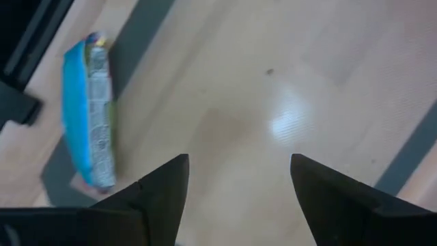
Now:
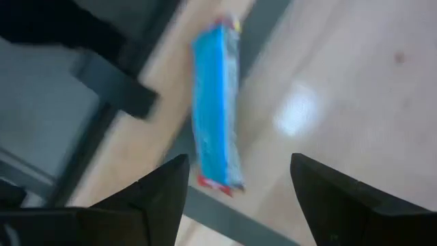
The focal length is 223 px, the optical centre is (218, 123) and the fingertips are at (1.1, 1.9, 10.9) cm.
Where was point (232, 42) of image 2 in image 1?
[97, 55]
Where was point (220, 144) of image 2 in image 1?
[83, 148]
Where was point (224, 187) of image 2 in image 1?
[103, 191]
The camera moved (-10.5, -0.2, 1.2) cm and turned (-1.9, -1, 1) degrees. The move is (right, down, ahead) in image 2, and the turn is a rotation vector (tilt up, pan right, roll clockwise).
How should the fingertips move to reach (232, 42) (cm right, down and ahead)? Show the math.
Match in image 1: (97, 55)
Lens distortion: small
Without the rotation = (97, 55) rotated by (1.9, 1, -1) degrees = (100, 50)
Shift in x = 100 - 232 = -132 px
Pixels from centre = 100 - 218 = -118 px
Depth = (focal length * move right - pixels from centre * move ahead) / shift = (223 * (-10.5) - (-118) * 1.2) / (-132) = (-2341.5 - (-141.6)) / (-132) = -2199.9 / (-132) = 16.7 cm
Right of the camera = (x - centre x) * depth / focal length = (232 - 218) * 16.7 / 223 = 1.0 cm
Down from the camera = (y - centre y) * depth / focal length = (42 - 123) * 16.7 / 223 = -6.1 cm
From the fingertips = (right, down, depth) - fingertips = (1.0, -6.1, 16.7) - (1.1, 1.9, 10.9) = (-0.1, -8.0, 5.8) cm
Would closing now pinch that exact spot? no
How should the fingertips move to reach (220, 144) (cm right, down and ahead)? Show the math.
Match in image 1: (83, 148)
Lens distortion: small
Without the rotation = (83, 148) rotated by (1.9, 1, -1) degrees = (89, 143)
Shift in x = 89 - 220 = -131 px
Pixels from centre = 89 - 218 = -129 px
Depth = (focal length * move right - pixels from centre * move ahead) / shift = (223 * (-10.5) - (-129) * 1.2) / (-131) = (-2341.5 - (-154.8)) / (-131) = -2186.7 / (-131) = 16.7 cm
Right of the camera = (x - centre x) * depth / focal length = (220 - 218) * 16.7 / 223 = 0.1 cm
Down from the camera = (y - centre y) * depth / focal length = (144 - 123) * 16.7 / 223 = 1.6 cm
From the fingertips = (right, down, depth) - fingertips = (0.1, 1.6, 16.7) - (1.1, 1.9, 10.9) = (-1.0, -0.3, 5.8) cm
Would closing now pinch that exact spot? no
